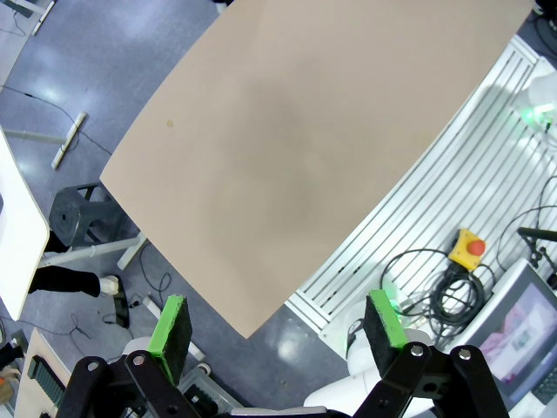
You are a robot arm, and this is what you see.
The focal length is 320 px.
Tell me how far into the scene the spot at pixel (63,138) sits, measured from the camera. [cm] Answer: about 184.3 centimeters
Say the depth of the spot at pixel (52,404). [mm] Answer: about 940 millimeters
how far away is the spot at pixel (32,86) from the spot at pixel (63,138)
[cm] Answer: about 92.9 centimeters
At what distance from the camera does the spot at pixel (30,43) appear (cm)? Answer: about 208.8 centimeters
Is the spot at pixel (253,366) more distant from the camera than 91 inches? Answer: no
